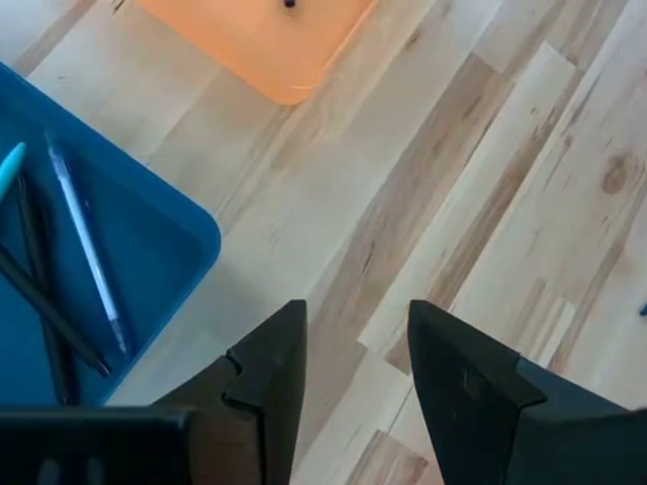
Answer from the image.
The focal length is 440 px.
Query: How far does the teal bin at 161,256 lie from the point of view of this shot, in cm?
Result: 27.4 centimeters
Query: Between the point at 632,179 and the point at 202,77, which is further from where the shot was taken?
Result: The point at 632,179
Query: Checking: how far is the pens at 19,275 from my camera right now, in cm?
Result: 24.5 centimeters
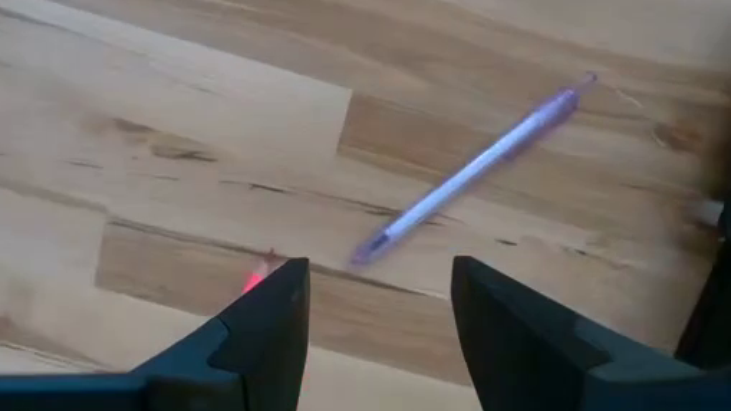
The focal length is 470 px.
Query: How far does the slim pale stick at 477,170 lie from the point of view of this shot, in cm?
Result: 23.1 centimeters
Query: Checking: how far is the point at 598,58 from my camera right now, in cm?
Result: 22.3 centimeters
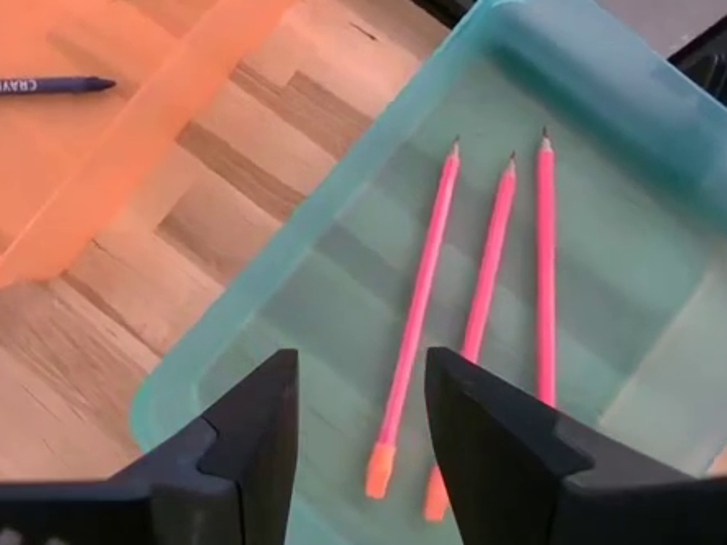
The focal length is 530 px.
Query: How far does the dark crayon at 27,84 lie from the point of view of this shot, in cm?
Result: 25.8 centimeters
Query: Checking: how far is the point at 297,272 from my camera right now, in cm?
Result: 26.8 centimeters
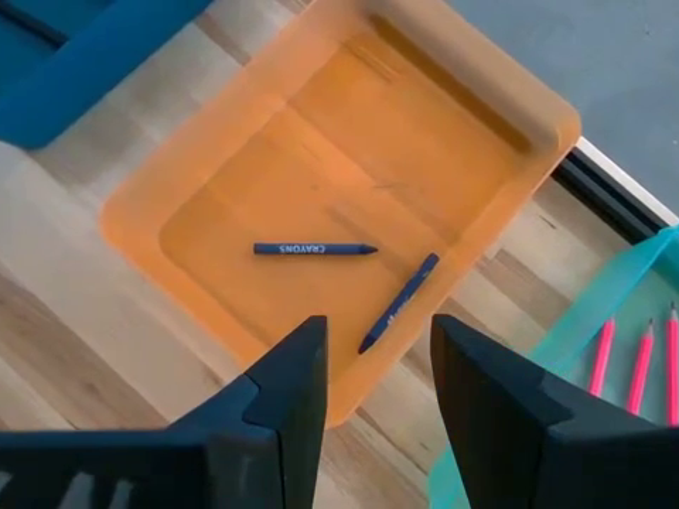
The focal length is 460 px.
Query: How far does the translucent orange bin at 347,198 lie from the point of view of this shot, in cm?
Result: 34.2 centimeters
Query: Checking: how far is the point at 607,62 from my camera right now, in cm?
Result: 134.9 centimeters
